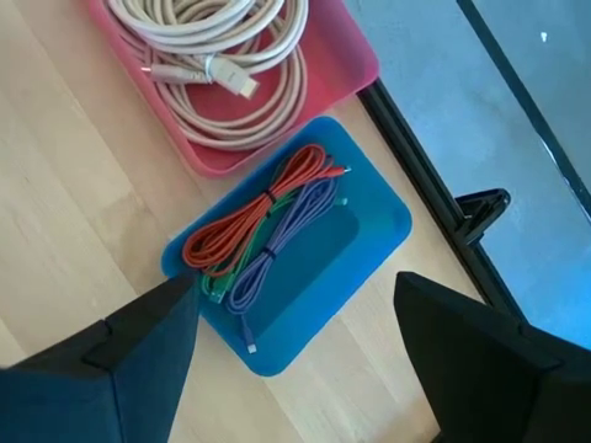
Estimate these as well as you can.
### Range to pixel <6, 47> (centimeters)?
Looks like 31.3 centimeters.

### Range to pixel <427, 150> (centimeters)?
Looks like 149.9 centimeters.

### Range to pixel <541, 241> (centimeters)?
Looks like 166.1 centimeters.

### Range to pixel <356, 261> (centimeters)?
Looks like 38.2 centimeters.

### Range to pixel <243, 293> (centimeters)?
Looks like 34.8 centimeters.

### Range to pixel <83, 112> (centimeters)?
Looks like 32.9 centimeters.

